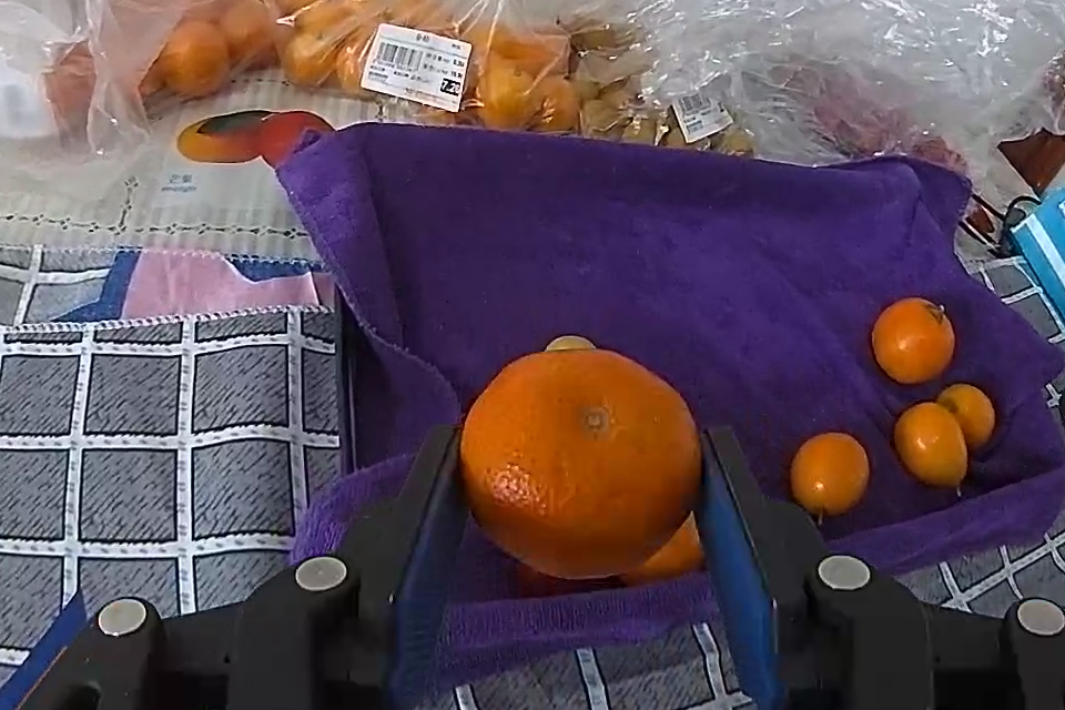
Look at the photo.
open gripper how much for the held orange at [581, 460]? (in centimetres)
The width across the held orange at [581, 460] works out to 3.9 centimetres.

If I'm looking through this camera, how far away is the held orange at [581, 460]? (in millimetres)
In camera coordinates, the held orange at [581, 460] has a depth of 99 millimetres.

